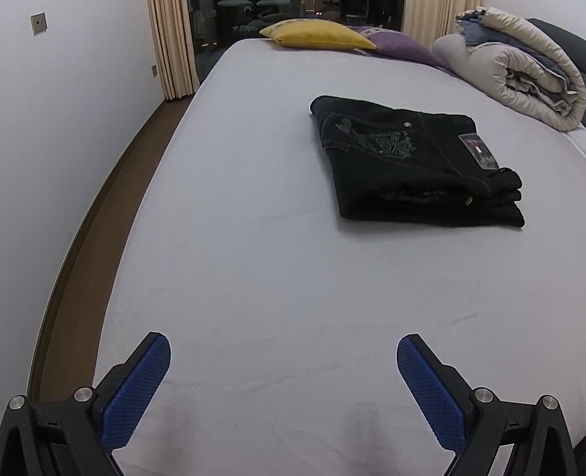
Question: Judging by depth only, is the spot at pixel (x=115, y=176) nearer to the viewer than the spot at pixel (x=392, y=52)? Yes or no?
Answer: No.

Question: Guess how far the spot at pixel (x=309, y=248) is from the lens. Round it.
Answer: That's 9 inches.

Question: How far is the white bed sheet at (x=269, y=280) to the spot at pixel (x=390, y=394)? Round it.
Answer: Looks like 5 inches.

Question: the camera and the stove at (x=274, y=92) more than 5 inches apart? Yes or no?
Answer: I don't see any stove in this image.

